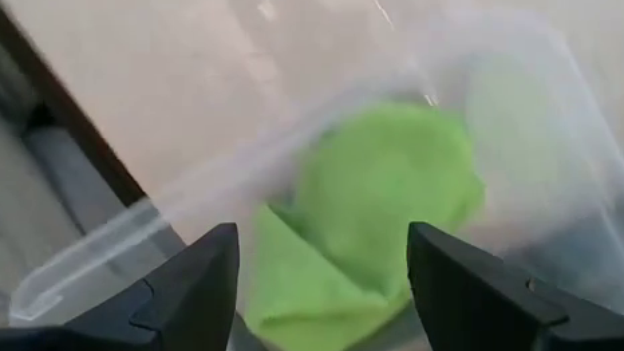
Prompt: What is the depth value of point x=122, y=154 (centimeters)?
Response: 32.7 centimeters.

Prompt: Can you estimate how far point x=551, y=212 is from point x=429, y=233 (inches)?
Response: 10.1 inches.

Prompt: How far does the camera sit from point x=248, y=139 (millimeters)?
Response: 315 millimeters.

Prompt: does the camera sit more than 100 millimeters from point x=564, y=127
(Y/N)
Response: Y.

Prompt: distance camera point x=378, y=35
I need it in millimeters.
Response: 285 millimeters.

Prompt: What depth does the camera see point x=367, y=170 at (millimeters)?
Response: 272 millimeters.

